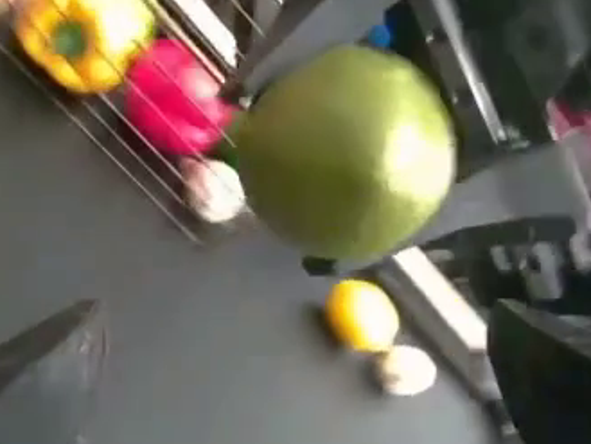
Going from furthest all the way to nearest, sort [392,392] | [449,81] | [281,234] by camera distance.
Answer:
[392,392]
[449,81]
[281,234]

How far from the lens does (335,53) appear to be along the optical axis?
127 mm

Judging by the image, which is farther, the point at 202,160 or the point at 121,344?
the point at 202,160

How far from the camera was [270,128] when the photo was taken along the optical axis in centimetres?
12.2

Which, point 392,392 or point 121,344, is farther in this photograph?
point 392,392

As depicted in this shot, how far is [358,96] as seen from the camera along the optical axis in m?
0.115

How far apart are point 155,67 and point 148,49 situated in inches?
0.58

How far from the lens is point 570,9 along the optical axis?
17.2 centimetres

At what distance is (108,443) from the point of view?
11.97 inches

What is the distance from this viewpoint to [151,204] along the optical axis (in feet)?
1.435

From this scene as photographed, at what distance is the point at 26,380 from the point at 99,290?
29.8 cm

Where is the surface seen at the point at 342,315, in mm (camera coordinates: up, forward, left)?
(-87, 546, -42)

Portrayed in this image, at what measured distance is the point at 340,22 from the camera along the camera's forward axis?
0.463ft

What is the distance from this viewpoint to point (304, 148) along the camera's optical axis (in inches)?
4.61

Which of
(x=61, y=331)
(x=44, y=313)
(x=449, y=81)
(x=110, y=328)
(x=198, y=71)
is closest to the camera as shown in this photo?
(x=61, y=331)

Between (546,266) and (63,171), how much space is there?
11.95 inches

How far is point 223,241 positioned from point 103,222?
0.409 ft

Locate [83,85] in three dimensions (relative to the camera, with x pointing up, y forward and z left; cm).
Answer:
(9.8, 40.2, 15.2)

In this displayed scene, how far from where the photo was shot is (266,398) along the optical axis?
1.411ft

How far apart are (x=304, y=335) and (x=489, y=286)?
1.003ft

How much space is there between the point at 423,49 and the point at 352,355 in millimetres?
421

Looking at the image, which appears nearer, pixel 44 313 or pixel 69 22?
pixel 44 313

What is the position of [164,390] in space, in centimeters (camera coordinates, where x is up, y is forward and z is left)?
(-10.5, 35.3, 8.2)
